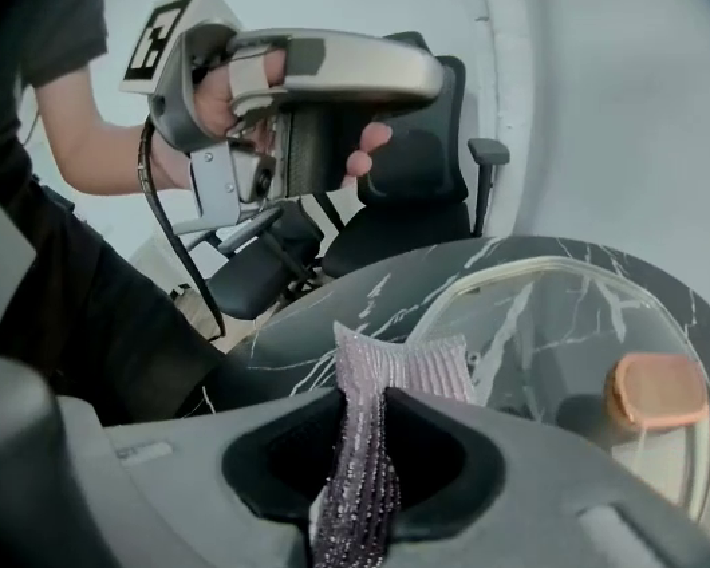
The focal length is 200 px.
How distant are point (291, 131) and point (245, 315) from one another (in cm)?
74.8

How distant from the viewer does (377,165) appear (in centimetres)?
78.5

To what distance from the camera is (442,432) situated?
58 millimetres

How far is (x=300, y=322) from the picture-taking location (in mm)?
215

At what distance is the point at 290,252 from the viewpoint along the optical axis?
29.46 inches

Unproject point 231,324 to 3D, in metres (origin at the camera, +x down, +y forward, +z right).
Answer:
(0.295, 1.347, -0.909)

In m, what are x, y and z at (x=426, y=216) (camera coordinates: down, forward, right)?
(-0.265, 0.734, 0.277)

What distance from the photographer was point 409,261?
0.734ft

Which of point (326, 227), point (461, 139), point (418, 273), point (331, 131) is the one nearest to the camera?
point (331, 131)

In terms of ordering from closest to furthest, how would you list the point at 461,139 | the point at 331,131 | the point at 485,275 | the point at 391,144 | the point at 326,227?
the point at 331,131
the point at 485,275
the point at 461,139
the point at 391,144
the point at 326,227

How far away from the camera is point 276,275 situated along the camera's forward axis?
75.5 cm

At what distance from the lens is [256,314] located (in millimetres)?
730

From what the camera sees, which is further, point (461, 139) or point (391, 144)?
point (391, 144)

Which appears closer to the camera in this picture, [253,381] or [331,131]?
[331,131]

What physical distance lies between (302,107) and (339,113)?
0.02 meters

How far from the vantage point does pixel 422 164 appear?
0.70 m

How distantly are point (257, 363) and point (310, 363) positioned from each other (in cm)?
6.5

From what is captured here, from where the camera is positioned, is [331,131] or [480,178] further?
[480,178]

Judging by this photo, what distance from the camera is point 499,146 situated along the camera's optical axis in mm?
344

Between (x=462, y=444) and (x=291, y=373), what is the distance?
164 millimetres

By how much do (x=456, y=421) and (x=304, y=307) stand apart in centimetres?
19.4

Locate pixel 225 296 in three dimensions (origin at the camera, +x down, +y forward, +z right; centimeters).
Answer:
(5.1, 76.0, -53.4)

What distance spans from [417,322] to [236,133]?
18.8cm
